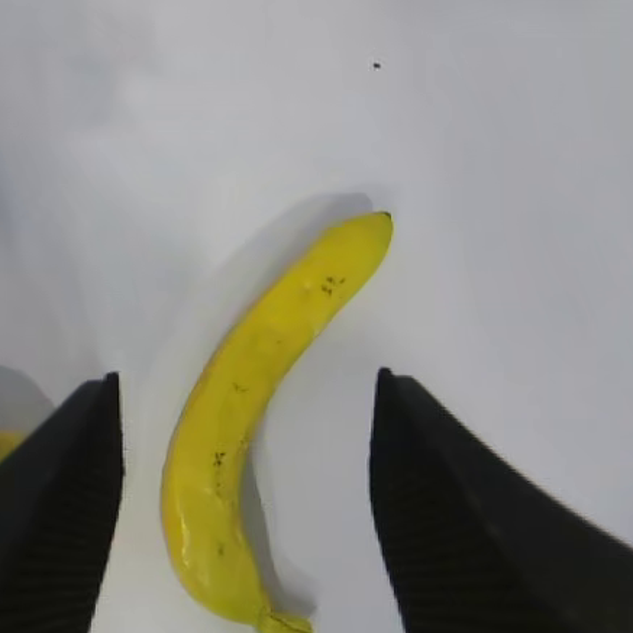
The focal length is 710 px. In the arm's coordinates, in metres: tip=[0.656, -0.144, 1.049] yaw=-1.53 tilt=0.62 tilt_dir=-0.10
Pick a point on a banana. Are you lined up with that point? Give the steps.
Banana: at (249, 435)
Going straight down, the gripper lands at: (194, 415)
Offset right in the image ≈ 0.026 m
Offset up in the image ≈ -0.009 m
Image right, in the arm's axes = (cos(yaw), sin(yaw)) = (cos(-1.53), sin(-1.53)) = (0.041, -0.999)
Image up, in the arm's axes = (-sin(yaw), cos(yaw)) = (0.999, 0.041)
Move = offset right × image right + offset up × image up = 0.026 × (0.041, -0.999) + (-0.009) × (0.999, 0.041) = (-0.008, -0.026) m
Goal = tip + move = (0.656, -0.144) + (-0.008, -0.026) = (0.648, -0.170) m
Distance to move = √((-0.008)² + (-0.026)²) = 0.027 m
Lined up (within 0.02 m)? 0.027 ≥ 0.02, so no
